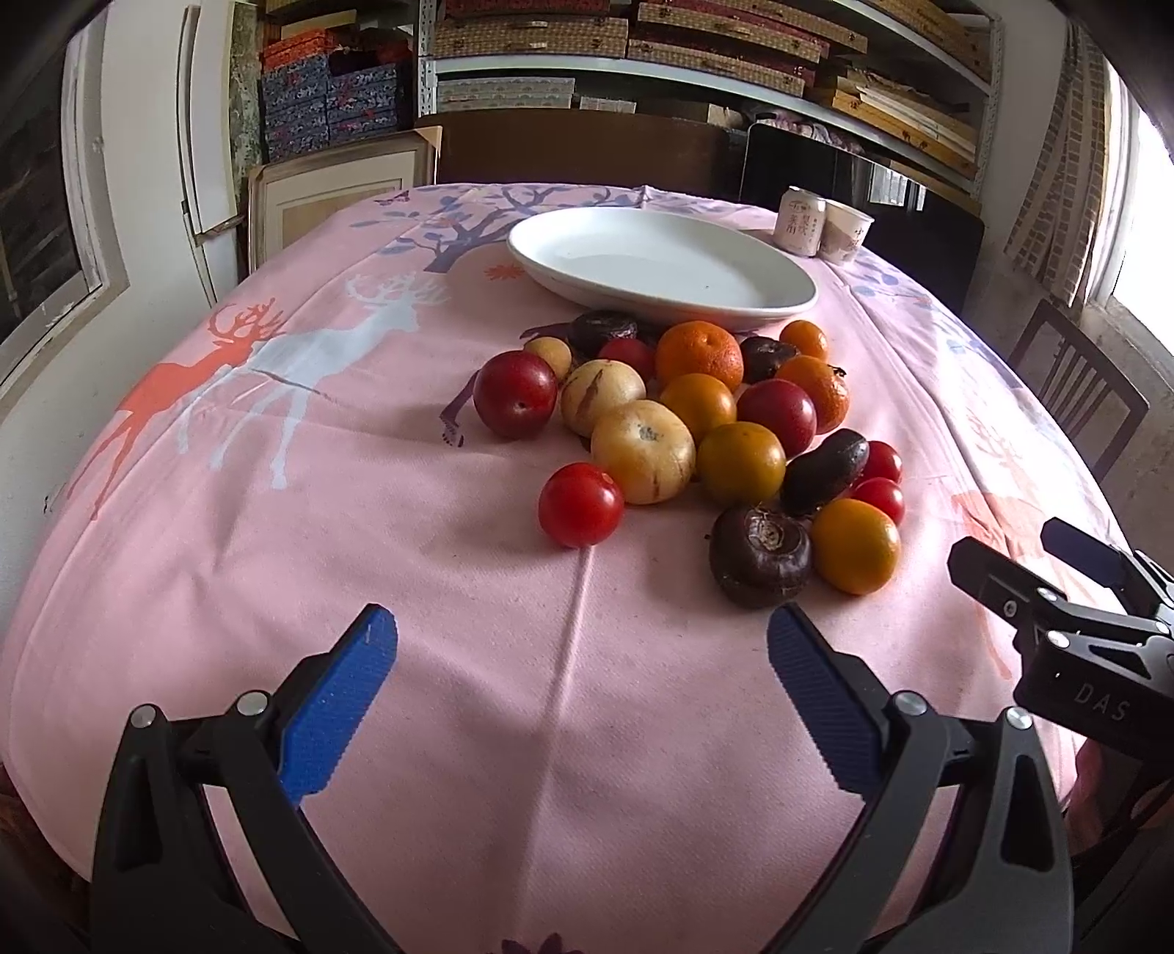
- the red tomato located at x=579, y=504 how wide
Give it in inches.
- 1.2 inches
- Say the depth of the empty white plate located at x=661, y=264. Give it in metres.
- 0.371 metres
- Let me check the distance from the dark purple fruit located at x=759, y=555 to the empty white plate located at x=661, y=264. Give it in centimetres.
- 31.6 centimetres
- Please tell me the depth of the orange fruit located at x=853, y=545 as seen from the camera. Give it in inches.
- 5.8 inches
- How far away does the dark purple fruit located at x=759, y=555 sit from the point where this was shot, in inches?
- 5.9 inches
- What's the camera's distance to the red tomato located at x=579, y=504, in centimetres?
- 15.4 centimetres
